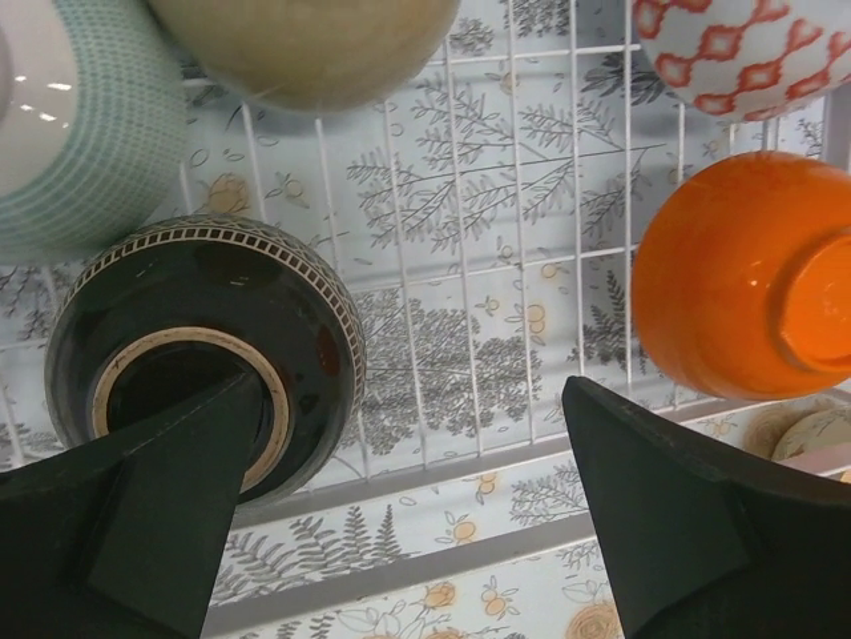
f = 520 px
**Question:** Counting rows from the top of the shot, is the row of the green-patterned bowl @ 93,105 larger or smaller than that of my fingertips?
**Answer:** smaller

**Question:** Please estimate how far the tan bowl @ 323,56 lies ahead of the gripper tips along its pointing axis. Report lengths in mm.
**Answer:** ~79 mm

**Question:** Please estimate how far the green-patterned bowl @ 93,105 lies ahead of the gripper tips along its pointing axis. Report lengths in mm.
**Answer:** ~57 mm

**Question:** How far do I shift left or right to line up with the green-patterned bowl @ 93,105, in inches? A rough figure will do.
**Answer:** left by 4 in

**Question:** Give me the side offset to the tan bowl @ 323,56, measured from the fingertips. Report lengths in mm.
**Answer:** left by 27 mm

